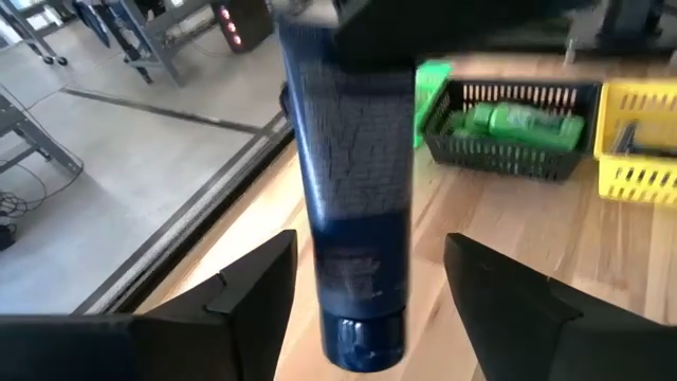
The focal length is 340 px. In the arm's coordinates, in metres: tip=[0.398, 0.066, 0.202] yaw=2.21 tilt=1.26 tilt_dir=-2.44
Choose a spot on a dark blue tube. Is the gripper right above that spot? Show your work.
Dark blue tube: at (354, 191)
Where the gripper would land: (372, 253)
Gap right in the image ≈ -0.001 m
Gap up in the image ≈ 0.001 m
Image right, in the arm's axes = (cos(yaw), sin(yaw)) = (cos(2.21), sin(2.21)) = (-0.597, 0.803)
Image up, in the arm's axes = (-sin(yaw), cos(yaw)) = (-0.803, -0.597)
Move = gap right × image right + gap up × image up = -0.001 × (-0.597, 0.803) + 0.001 × (-0.803, -0.597) = (0.000, -0.001) m
New position = tip + move = (0.398, 0.066) + (0.000, -0.001) = (0.398, 0.065) m
Distance to move = √(0.000² + (-0.001)²) = 0.001 m
Lined up (within 0.02 m)? 0.001 < 0.02, so yes
